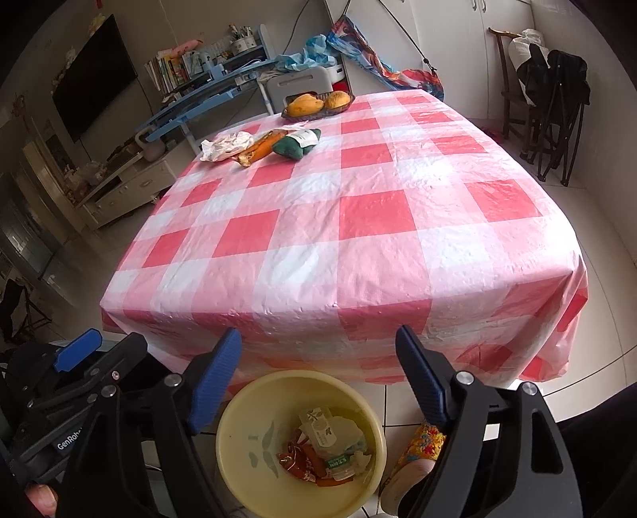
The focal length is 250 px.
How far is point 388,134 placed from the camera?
0.899 feet

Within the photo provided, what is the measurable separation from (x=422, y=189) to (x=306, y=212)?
0.336ft

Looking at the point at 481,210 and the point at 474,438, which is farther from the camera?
the point at 481,210

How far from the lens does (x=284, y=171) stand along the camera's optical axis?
0.27m

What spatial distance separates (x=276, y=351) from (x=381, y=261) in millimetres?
131

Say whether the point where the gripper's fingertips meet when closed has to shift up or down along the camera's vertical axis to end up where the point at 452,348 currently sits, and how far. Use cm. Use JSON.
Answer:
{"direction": "down", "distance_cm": 4.3}

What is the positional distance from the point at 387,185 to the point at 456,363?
21.4 centimetres

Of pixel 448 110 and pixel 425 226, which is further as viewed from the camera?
pixel 448 110

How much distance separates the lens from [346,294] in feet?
0.47

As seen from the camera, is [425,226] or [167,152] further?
[167,152]

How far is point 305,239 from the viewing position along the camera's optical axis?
0.604 ft

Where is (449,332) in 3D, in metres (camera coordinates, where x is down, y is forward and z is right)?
(0.051, 0.168, 0.102)

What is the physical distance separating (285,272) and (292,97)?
1278mm

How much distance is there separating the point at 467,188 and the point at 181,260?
27.1 centimetres

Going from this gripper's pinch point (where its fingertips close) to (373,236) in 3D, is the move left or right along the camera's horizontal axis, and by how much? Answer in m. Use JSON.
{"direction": "right", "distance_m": 0.037}

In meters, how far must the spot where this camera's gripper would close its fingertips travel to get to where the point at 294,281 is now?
0.04

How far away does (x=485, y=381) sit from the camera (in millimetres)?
230

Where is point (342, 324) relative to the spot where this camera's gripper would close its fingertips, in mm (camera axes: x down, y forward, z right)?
(0, 23, 14)

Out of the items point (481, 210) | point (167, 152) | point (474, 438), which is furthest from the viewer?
point (167, 152)

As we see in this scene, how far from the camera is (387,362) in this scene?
0.776ft

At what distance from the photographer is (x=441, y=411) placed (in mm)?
61

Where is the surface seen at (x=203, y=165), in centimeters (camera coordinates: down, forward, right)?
(-18.4, 38.1, -20.8)

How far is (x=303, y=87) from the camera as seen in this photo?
0.97 m

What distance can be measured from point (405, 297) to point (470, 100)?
1.46 metres

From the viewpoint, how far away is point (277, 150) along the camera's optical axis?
0.919 feet

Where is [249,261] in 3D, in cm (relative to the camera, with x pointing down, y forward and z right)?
(-0.5, 18.5, -5.4)

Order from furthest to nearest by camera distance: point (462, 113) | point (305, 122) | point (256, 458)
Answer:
1. point (462, 113)
2. point (305, 122)
3. point (256, 458)
